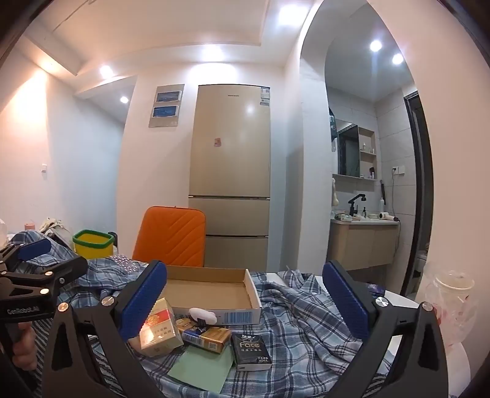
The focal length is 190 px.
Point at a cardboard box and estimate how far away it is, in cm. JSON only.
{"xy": [223, 292], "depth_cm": 41.5}
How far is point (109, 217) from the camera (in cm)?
283.6
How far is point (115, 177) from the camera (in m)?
2.924
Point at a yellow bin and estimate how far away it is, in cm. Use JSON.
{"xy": [91, 243], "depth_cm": 39.7}
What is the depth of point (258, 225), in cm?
119.7
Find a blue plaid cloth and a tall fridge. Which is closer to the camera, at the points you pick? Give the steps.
Blue plaid cloth: pixel (310, 344), depth ≈ 22.7 cm
Tall fridge: pixel (230, 152), depth ≈ 116.4 cm
Comparison: 22.7 < 116.4
Closer to the camera: blue plaid cloth
